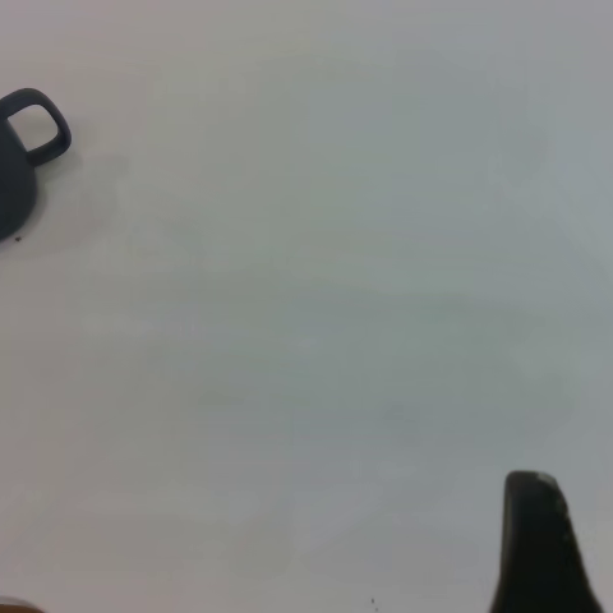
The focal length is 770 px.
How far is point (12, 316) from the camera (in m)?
0.517
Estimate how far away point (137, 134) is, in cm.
60.1
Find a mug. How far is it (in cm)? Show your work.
Location: (10, 181)
Edges: (27, 88), (27, 217)
Span in the image = 217 − 88 = 129 px
Physical span ≈ 8.7 cm
Depth = focal length × physical span ÷ span in the image = 770 × 8.7 ÷ 129 = 51.9 cm
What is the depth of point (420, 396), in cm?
50.2
